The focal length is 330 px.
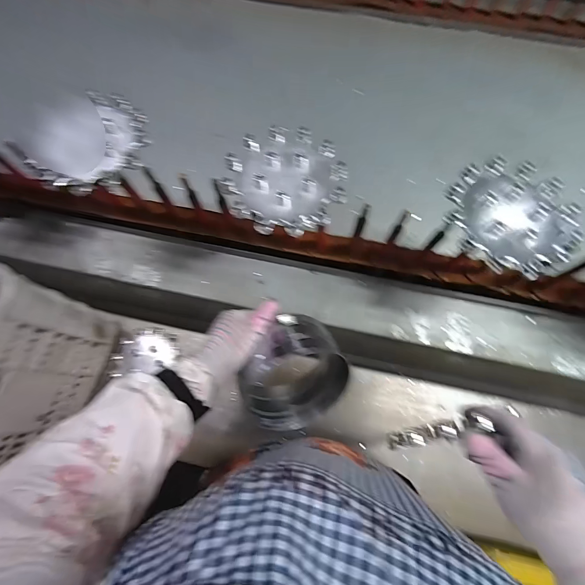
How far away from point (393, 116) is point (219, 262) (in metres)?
0.512

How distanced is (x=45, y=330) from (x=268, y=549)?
1.715ft

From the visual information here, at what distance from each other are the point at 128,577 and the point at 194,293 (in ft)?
1.349

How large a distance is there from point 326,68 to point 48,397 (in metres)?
0.841

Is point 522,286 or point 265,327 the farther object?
point 522,286

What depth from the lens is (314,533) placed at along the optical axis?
197mm

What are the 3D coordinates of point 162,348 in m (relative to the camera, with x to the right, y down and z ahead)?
(-0.275, 0.119, 0.699)

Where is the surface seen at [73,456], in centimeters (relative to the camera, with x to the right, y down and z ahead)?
(-19.7, 14.8, 29.7)

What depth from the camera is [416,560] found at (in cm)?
19.7

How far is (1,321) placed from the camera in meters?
0.435

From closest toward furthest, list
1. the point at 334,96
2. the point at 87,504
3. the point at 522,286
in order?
the point at 87,504
the point at 522,286
the point at 334,96

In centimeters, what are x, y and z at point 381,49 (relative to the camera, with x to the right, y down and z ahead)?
(18.4, -50.3, 68.4)

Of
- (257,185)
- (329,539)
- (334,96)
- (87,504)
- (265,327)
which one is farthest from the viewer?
(334,96)

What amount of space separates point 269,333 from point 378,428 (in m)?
0.384

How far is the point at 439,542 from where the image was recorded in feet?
0.704

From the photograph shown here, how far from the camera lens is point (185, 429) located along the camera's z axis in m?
0.372

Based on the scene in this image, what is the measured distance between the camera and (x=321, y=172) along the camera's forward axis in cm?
41.8

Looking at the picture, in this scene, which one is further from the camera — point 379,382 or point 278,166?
point 379,382

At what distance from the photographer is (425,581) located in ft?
0.616

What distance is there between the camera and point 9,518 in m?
0.253

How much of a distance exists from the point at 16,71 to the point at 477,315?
1386 millimetres

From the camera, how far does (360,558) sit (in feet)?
0.614

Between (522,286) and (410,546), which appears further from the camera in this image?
(522,286)
